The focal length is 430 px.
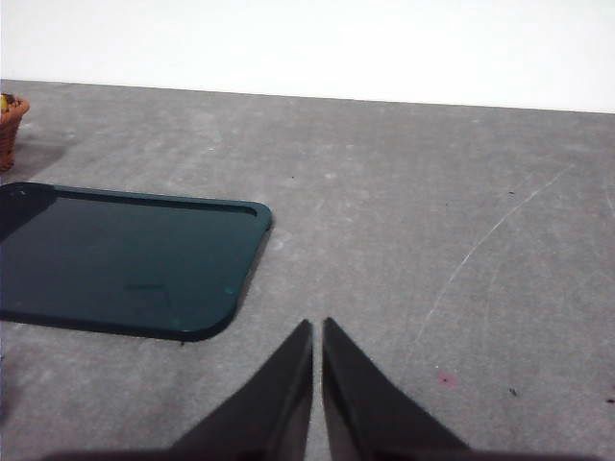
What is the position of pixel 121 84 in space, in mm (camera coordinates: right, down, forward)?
(-325, -243, 733)

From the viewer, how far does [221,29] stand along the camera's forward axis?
2.188 feet

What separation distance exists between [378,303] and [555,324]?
0.118m

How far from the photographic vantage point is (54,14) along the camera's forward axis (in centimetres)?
68.6

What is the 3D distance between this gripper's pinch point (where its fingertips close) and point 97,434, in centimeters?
16.3

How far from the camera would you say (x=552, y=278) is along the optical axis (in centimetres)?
33.2

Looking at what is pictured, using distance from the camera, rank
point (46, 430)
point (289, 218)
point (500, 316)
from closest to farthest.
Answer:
point (46, 430) < point (500, 316) < point (289, 218)

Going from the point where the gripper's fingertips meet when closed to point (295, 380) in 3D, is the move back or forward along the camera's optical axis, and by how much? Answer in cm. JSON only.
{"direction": "back", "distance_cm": 3.6}

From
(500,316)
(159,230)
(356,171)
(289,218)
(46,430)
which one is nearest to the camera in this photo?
(46,430)

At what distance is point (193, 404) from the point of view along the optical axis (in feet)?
0.767

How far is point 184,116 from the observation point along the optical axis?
617mm

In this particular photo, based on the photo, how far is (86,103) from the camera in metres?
0.653

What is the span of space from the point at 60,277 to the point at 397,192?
30.4cm

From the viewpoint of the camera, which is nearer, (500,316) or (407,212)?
(500,316)

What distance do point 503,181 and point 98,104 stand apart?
0.576 m

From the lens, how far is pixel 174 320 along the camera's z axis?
27.7 cm

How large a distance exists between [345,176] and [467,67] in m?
0.325

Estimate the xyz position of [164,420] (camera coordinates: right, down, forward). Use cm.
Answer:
(-7.8, 9.9, 22.6)

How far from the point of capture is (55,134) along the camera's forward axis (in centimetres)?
54.6

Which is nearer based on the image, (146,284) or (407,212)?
(146,284)

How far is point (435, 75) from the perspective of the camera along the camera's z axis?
66.4 cm

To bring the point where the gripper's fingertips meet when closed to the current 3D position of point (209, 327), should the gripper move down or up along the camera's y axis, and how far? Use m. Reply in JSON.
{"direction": "down", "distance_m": 0.032}

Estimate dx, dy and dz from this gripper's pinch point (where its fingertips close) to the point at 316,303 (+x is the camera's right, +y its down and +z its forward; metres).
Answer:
(0.000, 0.023, 0.179)

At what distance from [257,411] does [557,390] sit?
233 millimetres

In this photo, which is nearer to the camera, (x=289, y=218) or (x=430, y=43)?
(x=289, y=218)

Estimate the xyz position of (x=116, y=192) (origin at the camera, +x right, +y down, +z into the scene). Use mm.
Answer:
(-189, -35, 414)

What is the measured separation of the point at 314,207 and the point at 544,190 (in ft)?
0.796
